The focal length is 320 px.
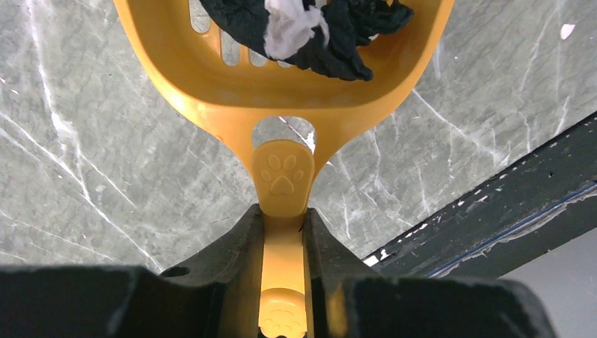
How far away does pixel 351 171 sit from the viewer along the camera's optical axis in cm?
25.6

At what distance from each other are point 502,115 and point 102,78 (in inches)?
10.92

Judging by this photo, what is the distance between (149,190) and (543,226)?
346mm

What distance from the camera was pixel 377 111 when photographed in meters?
0.112

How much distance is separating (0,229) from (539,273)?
20.04 inches

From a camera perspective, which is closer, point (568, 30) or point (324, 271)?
point (324, 271)

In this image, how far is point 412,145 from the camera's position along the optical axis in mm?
245

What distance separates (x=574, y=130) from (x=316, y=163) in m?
0.236

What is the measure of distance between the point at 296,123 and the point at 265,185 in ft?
0.379

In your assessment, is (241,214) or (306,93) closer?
(306,93)

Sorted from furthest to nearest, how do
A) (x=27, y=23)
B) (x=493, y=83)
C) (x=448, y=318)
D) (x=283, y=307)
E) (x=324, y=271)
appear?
(x=493, y=83)
(x=27, y=23)
(x=283, y=307)
(x=324, y=271)
(x=448, y=318)

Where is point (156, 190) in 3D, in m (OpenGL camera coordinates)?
(-0.114, -0.017, -0.258)

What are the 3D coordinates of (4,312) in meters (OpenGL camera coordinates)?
(-0.031, -0.015, -0.033)

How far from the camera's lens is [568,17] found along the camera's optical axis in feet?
0.655

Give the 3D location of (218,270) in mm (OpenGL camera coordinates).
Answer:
(-19, -24, -77)

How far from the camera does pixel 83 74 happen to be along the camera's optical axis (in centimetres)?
20.8

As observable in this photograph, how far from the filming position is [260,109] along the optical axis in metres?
0.110

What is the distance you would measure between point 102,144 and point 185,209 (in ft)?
0.261

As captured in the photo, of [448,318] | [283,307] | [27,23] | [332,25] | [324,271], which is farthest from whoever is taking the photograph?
[27,23]

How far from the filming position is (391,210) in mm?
279

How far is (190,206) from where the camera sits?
0.268 meters

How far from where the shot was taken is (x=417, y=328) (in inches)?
1.25

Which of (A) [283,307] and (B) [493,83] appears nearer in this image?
(A) [283,307]
